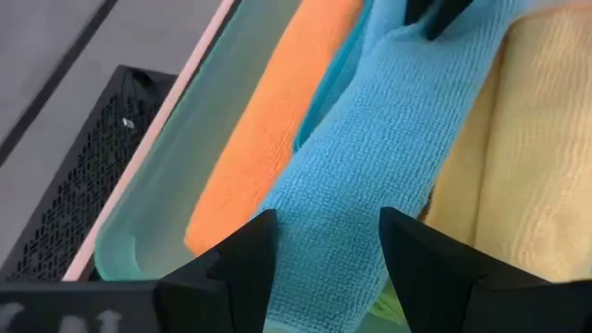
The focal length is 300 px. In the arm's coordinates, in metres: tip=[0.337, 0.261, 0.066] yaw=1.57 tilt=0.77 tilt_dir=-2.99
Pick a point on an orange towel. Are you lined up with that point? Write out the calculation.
Orange towel: at (255, 155)
Going straight down, the gripper lands at: (326, 222)
Gap right in the picture ≈ -0.037 m
Gap up in the picture ≈ 0.043 m
Picture right, in the arm's axes = (cos(yaw), sin(yaw)) = (cos(1.57), sin(1.57)) = (0.001, 1.000)
Picture up, in the arm's axes = (-sin(yaw), cos(yaw)) = (-1.000, 0.001)
Move = gap right * picture right + gap up * picture up = -0.037 * (0.001, 1.000) + 0.043 * (-1.000, 0.001) = (-0.043, -0.037) m
Target = tip + move = (0.337, 0.261) + (-0.043, -0.037) = (0.294, 0.224) m
Distance to move = sqrt((-0.043)^2 + (-0.037)^2) = 0.057 m
Lined up (within 0.02 m)? 0.057 >= 0.02, so no
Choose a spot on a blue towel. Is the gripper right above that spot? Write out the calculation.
Blue towel: at (364, 166)
Going straight down, the gripper lands at: (326, 222)
Gap right in the picture ≈ 0.016 m
Gap up in the picture ≈ 0.021 m
Picture right, in the arm's axes = (cos(yaw), sin(yaw)) = (cos(1.57), sin(1.57)) = (0.001, 1.000)
Picture up, in the arm's axes = (-sin(yaw), cos(yaw)) = (-1.000, 0.001)
Move = gap right * picture right + gap up * picture up = 0.016 * (0.001, 1.000) + 0.021 * (-1.000, 0.001) = (-0.021, 0.016) m
Target = tip + move = (0.337, 0.261) + (-0.021, 0.016) = (0.316, 0.277) m
Distance to move = sqrt((-0.021)^2 + 0.016^2) = 0.026 m
Lined up (within 0.02 m)? 0.026 >= 0.02, so no
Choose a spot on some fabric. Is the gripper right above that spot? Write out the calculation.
Fabric: at (535, 207)
Going straight down, the gripper lands at: (326, 222)
Gap right in the picture ≈ 0.071 m
Gap up in the picture ≈ 0.001 m
Picture right, in the arm's axes = (cos(yaw), sin(yaw)) = (cos(1.57), sin(1.57)) = (0.001, 1.000)
Picture up, in the arm's axes = (-sin(yaw), cos(yaw)) = (-1.000, 0.001)
Move = gap right * picture right + gap up * picture up = 0.071 * (0.001, 1.000) + 0.001 * (-1.000, 0.001) = (-0.001, 0.071) m
Target = tip + move = (0.337, 0.261) + (-0.001, 0.071) = (0.336, 0.332) m
Distance to move = sqrt((-0.001)^2 + 0.071^2) = 0.071 m
Lined up (within 0.02 m)? 0.071 >= 0.02, so no
